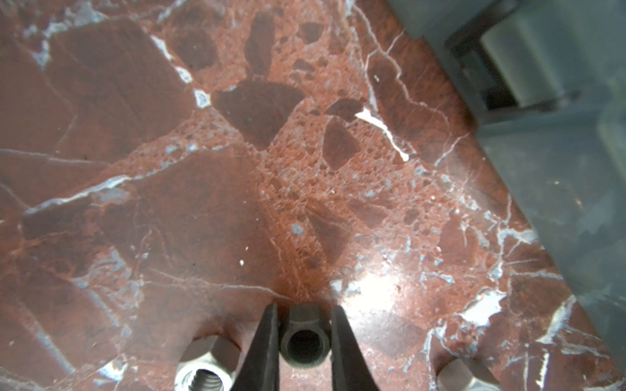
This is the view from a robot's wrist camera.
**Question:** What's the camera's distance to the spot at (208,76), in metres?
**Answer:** 0.080 metres

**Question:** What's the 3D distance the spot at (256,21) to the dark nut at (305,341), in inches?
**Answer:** 4.6 inches

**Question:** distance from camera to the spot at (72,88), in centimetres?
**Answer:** 7.9 centimetres

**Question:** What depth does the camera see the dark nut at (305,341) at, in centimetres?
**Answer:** 9.2 centimetres

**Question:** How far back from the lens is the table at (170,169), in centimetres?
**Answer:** 8.5 centimetres

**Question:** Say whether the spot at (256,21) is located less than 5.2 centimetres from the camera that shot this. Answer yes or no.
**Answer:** no

